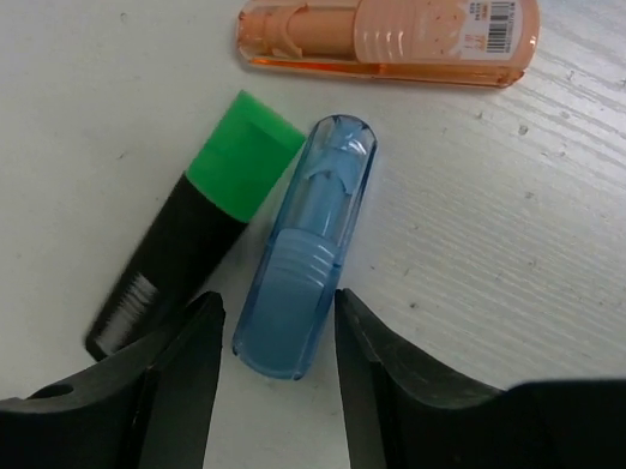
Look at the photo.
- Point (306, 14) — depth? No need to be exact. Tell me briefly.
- 14 cm or so.
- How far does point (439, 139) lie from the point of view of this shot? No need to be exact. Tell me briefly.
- Its depth is about 15 cm.
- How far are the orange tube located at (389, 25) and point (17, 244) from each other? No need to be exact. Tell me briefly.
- Close to 15 cm.
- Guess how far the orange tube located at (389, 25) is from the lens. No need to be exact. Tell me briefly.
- Around 13 cm.
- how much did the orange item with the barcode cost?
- i can't tell its price from the photo.
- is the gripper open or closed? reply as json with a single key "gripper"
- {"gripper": "open"}
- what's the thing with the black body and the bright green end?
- it looks like a glue stick or a thick marker, with a black body and a green cap.
